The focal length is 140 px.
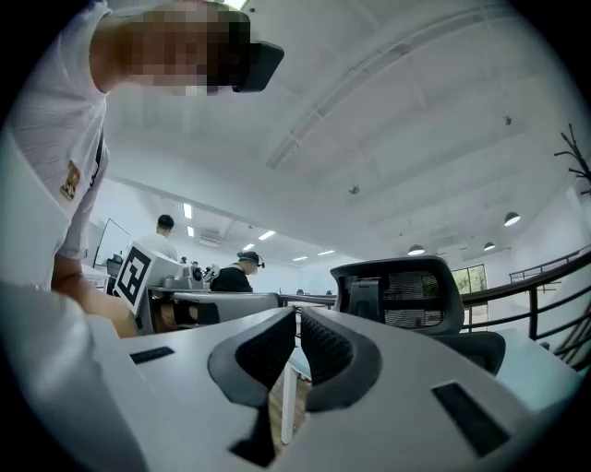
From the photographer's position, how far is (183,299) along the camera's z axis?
134mm

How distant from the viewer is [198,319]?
136 millimetres

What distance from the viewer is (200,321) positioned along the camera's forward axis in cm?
13.6

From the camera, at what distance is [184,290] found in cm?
15.4
